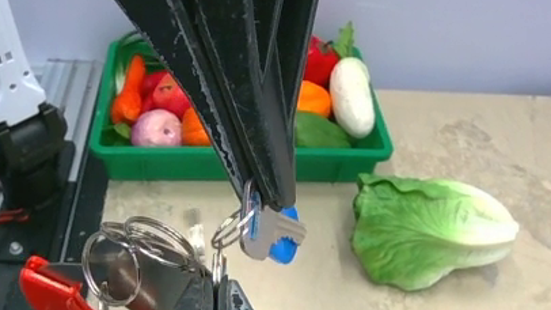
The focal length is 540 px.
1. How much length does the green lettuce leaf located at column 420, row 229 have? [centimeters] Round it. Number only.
17
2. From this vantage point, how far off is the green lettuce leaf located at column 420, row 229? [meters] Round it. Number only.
0.56
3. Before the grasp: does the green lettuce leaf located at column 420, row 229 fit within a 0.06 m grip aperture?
no
